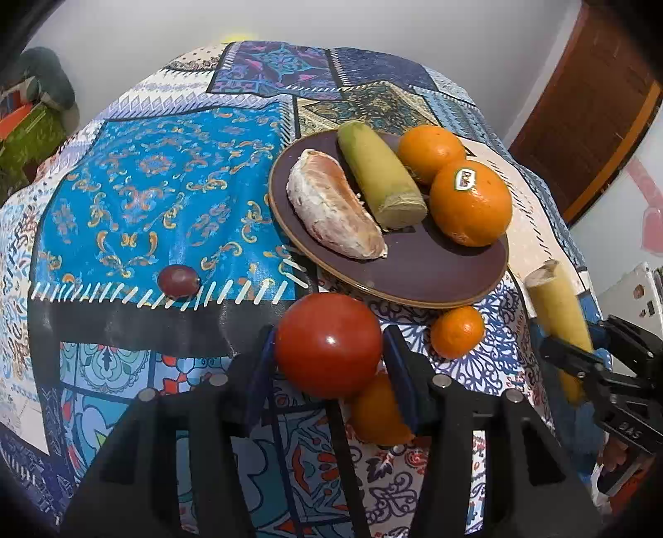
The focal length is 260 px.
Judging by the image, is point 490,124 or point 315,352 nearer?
point 315,352

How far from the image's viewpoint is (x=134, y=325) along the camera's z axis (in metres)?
0.109

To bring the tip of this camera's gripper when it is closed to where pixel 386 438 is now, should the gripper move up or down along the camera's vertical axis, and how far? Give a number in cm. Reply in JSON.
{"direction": "down", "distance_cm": 4.1}

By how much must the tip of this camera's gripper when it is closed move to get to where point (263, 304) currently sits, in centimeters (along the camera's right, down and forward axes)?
(-3.6, -1.5, 0.1)

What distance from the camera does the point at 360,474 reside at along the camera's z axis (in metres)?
0.094

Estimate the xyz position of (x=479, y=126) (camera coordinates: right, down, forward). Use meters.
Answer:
(0.283, -0.272, 0.378)

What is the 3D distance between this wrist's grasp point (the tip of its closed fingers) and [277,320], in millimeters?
30

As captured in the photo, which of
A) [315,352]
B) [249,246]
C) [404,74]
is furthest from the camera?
[404,74]

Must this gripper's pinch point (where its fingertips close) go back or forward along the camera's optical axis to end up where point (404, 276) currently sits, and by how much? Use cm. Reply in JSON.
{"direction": "forward", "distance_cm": 2.1}

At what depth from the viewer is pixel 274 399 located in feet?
0.359

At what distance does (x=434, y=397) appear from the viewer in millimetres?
68

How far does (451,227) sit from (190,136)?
0.832 feet

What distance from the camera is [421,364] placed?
0.084m

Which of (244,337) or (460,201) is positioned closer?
(244,337)

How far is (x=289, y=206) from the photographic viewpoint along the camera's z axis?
0.522 ft

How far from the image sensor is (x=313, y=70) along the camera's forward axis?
1.163 feet

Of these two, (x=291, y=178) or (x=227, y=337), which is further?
(x=291, y=178)

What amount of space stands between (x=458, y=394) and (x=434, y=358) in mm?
77

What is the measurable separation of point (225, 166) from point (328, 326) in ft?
0.516

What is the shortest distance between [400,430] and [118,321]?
160 mm

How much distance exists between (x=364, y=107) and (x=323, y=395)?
0.332 metres

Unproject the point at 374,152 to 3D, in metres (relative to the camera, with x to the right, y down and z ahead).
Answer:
(0.031, -0.085, 0.175)

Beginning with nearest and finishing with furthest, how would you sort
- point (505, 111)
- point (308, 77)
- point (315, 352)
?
point (315, 352) → point (308, 77) → point (505, 111)

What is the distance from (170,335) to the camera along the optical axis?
11.5 centimetres

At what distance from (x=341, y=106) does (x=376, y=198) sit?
0.226m

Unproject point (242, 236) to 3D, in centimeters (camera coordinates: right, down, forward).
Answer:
(-5.3, -1.8, 14.1)

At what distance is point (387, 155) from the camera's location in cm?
17.4
